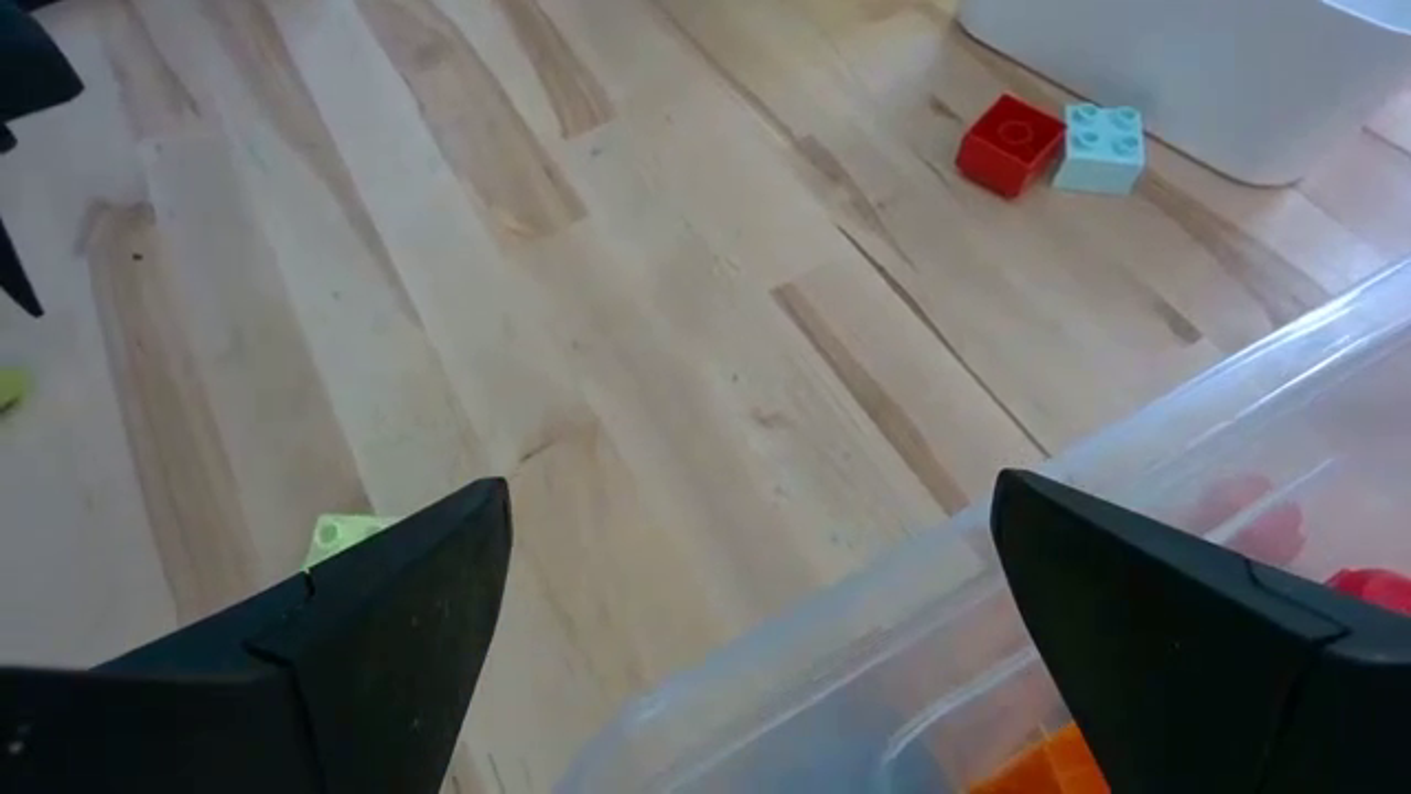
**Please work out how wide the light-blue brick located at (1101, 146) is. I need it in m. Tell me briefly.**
Just about 0.032 meters.

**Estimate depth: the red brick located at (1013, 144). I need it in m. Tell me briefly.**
0.302 meters or so.

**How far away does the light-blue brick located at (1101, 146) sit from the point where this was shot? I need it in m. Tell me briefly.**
Close to 0.301 meters.

